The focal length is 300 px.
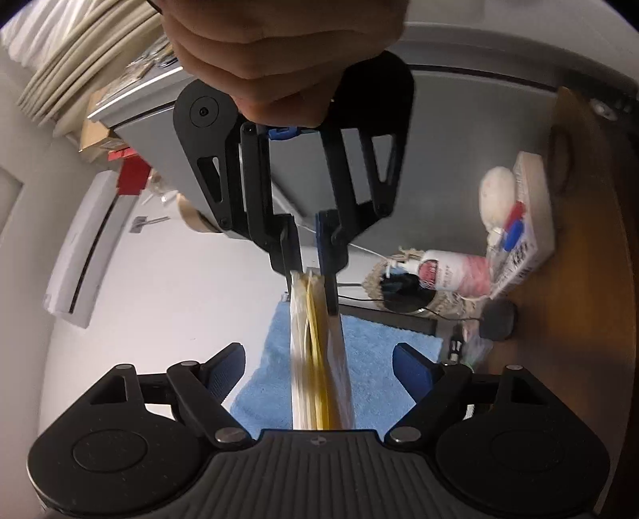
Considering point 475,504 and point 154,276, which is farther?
point 154,276

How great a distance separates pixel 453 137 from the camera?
0.31m

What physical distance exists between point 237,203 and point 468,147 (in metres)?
0.31

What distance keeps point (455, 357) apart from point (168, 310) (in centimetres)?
88.6

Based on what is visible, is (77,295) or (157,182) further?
(77,295)

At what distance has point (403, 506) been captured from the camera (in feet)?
0.13

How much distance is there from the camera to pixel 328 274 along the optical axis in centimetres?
16.3

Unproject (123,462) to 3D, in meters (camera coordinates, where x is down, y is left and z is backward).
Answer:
(0.038, 0.041, -0.043)

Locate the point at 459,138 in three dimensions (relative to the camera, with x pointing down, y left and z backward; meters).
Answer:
(-0.173, -0.171, -0.307)

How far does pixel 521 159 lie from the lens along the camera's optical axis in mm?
259

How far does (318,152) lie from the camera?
40.6 centimetres

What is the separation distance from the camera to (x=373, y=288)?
2.164 ft

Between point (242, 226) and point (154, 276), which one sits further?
point (154, 276)

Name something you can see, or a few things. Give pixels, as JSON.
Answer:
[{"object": "shopping bag", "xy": [315, 359]}]

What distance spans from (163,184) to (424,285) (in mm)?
671

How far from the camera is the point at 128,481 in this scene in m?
0.04

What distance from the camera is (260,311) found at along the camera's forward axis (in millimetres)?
831

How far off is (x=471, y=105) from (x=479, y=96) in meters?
0.02
